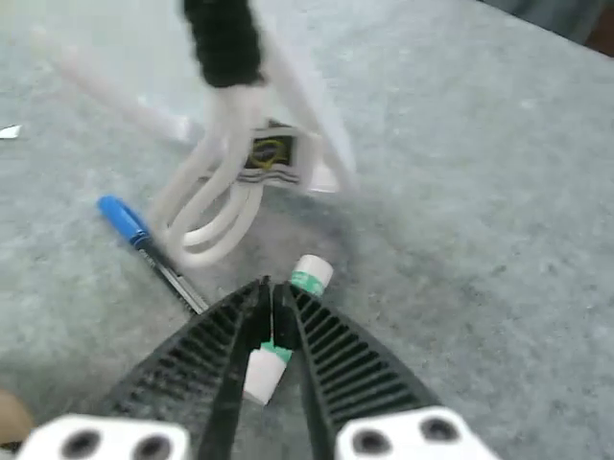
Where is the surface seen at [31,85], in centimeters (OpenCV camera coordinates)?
(-21.6, -11.0, 35.0)

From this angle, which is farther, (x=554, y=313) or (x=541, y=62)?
(x=541, y=62)

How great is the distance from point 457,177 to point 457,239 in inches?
1.95

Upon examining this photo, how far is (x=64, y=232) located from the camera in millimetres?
270

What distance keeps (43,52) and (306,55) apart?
22.5cm

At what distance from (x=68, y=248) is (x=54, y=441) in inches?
8.63

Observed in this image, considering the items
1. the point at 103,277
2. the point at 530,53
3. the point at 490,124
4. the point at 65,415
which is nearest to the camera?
the point at 65,415

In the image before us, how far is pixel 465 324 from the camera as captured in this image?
235mm

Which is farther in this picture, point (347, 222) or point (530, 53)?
point (530, 53)

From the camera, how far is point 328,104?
0.331m

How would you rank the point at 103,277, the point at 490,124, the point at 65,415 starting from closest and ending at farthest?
the point at 65,415, the point at 103,277, the point at 490,124

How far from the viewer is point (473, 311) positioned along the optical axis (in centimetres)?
23.9

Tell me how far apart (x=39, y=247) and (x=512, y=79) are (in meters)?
0.362

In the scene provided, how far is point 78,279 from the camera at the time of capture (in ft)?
0.827

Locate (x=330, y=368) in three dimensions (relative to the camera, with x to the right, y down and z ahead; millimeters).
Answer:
(6, 32, 97)

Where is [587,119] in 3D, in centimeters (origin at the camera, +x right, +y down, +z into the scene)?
(21.2, -7.8, 32.4)

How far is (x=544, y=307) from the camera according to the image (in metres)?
0.240

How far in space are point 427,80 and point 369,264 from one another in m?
0.178

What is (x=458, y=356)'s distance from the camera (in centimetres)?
22.5

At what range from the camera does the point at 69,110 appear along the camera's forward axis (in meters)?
0.332

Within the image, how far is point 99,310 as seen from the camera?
0.241 meters

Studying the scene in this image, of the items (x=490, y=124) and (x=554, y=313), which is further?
(x=490, y=124)

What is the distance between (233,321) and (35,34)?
1.321 ft
